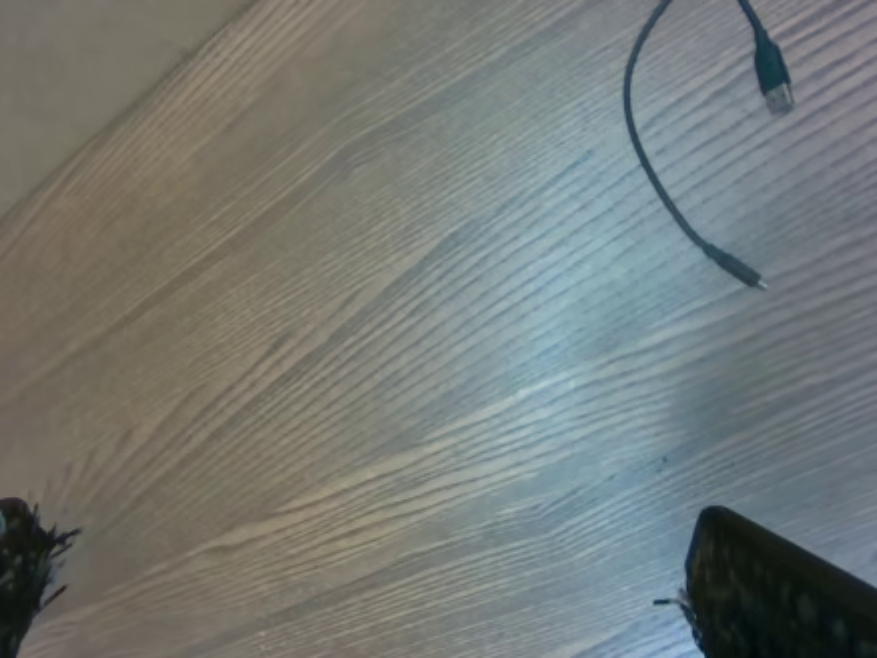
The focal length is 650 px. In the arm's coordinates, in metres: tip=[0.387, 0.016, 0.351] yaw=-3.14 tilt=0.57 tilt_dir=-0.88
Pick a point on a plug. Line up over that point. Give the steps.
Plug: pixel (773, 87)
Going straight down, the gripper lands at: (584, 353)
Offset right in the image ≈ 0.108 m
Offset up in the image ≈ 0.163 m
Image right, in the arm's axes = (cos(yaw), sin(yaw)) = (cos(-3.14), sin(-3.14)) = (-1.000, -0.002)
Image up, in the arm's axes = (-sin(yaw), cos(yaw)) = (0.002, -1.000)
Move = offset right * image right + offset up * image up = 0.108 * (-1.000, -0.002) + 0.163 * (0.002, -1.000) = (-0.108, -0.163) m
Target = tip + move = (0.387, 0.016) + (-0.108, -0.163) = (0.279, -0.147) m
Length of the move = sqrt((-0.108)^2 + (-0.163)^2) = 0.196 m
Lined up before moving (within 0.02 m)? 0.196 >= 0.02, so no
